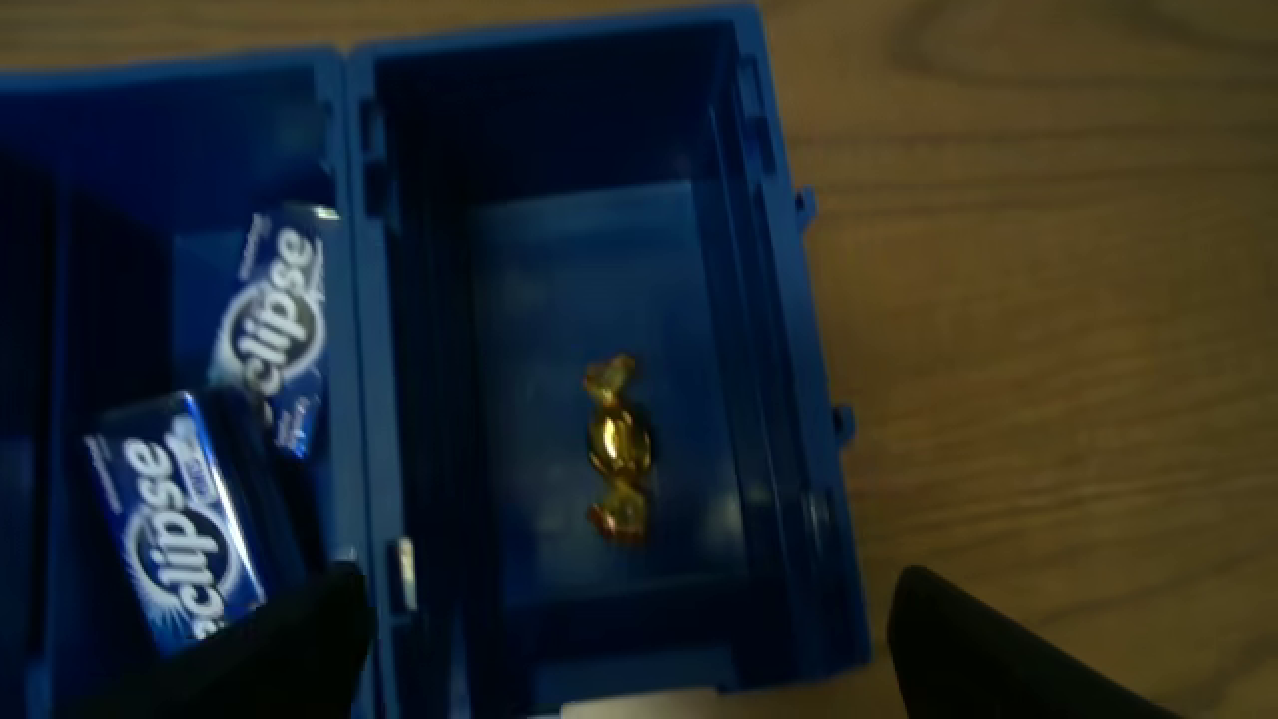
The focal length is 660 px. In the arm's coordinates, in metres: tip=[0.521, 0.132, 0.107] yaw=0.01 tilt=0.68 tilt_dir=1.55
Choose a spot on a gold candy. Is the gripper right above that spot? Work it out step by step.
Gold candy: pixel (620, 438)
Where the gripper would land: (629, 527)
Offset right in the picture ≈ -0.004 m
Offset up in the picture ≈ 0.027 m
Picture right, in the arm's axes = (cos(yaw), sin(yaw)) = (cos(0.01), sin(0.01)) = (1.000, 0.010)
Picture up, in the arm's axes = (-sin(yaw), cos(yaw)) = (-0.010, 1.000)
Move = offset right * picture right + offset up * picture up = -0.004 * (1.000, 0.010) + 0.027 * (-0.010, 1.000) = (-0.004, 0.027) m
Goal = tip + move = (0.521, 0.132) + (-0.004, 0.027) = (0.517, 0.159) m
Length of the move = sqrt((-0.004)^2 + 0.027^2) = 0.027 m
Lined up (within 0.02 m)? 0.027 >= 0.02, so no
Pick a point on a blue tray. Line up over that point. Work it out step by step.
Blue tray: pixel (544, 160)
Where the gripper would land: (629, 527)
Offset right in the picture ≈ -0.030 m
Offset up in the picture ≈ 0.113 m
Picture right, in the arm's axes = (cos(yaw), sin(yaw)) = (cos(0.01), sin(0.01)) = (1.000, 0.010)
Picture up, in the arm's axes = (-sin(yaw), cos(yaw)) = (-0.010, 1.000)
Move = offset right * picture right + offset up * picture up = -0.030 * (1.000, 0.010) + 0.113 * (-0.010, 1.000) = (-0.031, 0.113) m
Goal = tip + move = (0.521, 0.132) + (-0.031, 0.113) = (0.490, 0.245) m
Length of the move = sqrt((-0.031)^2 + 0.113^2) = 0.117 m
Already lined up (within 0.02 m)? 0.117 >= 0.02, so no
